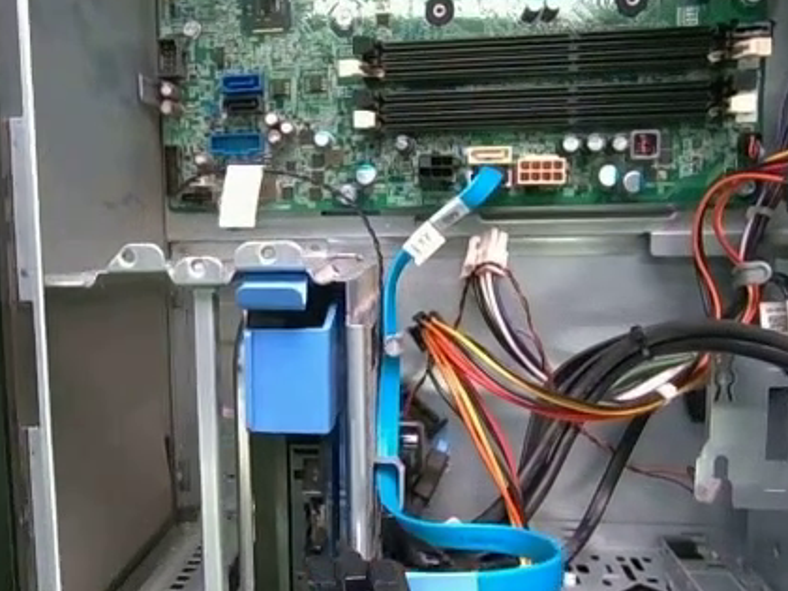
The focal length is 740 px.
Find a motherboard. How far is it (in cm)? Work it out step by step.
Location: (394, 17)
Edge pixels: (162, 28), (766, 28)
Size in pixels = 766 - 162 = 604 px
Physical size ≈ 23.9 cm
Distance = focal length · physical size / size in pixels = 740 · 23.9 / 604 = 29.3 cm
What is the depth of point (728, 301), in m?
0.297
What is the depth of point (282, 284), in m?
0.179
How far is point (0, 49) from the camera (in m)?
0.175
